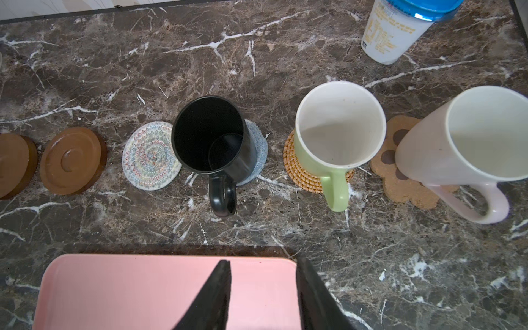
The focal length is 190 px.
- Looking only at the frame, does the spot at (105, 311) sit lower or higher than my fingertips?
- Lower
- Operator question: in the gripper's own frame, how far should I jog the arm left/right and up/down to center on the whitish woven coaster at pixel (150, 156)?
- Left: 18.6 centimetres, down: 3.5 centimetres
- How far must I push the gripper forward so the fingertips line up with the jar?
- ~22.4 centimetres
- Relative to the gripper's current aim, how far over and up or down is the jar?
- Right: 17.5 centimetres, up: 12.7 centimetres
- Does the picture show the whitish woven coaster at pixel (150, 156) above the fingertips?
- Yes
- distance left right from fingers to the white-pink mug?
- Right: 23.2 centimetres
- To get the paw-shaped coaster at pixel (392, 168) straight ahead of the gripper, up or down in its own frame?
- Down
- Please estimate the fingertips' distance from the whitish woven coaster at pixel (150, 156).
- ~28.2 centimetres
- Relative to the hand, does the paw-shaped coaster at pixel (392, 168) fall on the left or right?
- Right
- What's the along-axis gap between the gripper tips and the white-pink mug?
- ~13.8 centimetres
